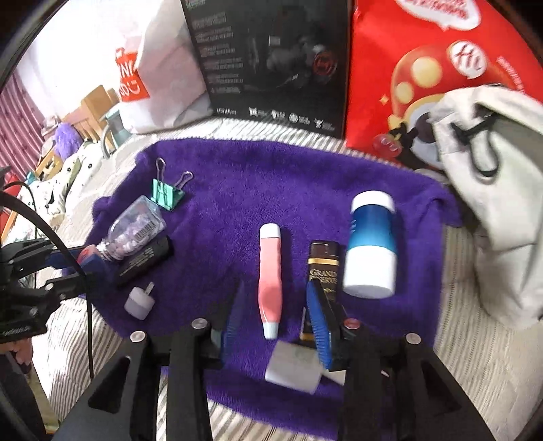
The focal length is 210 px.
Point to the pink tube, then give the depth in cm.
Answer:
(270, 282), 14.4 cm

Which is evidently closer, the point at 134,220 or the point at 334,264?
the point at 334,264

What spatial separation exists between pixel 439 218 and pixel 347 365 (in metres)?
0.137

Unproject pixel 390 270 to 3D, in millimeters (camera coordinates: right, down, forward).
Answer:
(72, 25, 116)

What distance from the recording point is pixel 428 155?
6.34 inches

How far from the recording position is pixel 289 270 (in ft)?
0.522

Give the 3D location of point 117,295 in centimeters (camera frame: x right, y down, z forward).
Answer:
(-16.2, 6.6, 16.1)

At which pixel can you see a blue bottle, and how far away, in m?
(372, 248), 0.124 m

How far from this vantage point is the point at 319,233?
0.561 feet

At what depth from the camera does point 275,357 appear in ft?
0.348

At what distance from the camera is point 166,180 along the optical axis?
22.8 cm

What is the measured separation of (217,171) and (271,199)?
0.244 feet

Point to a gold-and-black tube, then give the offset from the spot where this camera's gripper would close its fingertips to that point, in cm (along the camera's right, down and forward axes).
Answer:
[322,268], offset (3.3, -1.0, 1.7)

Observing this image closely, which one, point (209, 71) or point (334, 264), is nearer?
point (334, 264)

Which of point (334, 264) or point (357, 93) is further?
point (357, 93)

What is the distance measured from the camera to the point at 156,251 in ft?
0.557

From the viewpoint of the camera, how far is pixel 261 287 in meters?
0.144

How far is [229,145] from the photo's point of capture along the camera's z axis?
0.201m

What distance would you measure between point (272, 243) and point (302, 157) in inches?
3.34

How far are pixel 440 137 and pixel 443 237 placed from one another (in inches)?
3.82
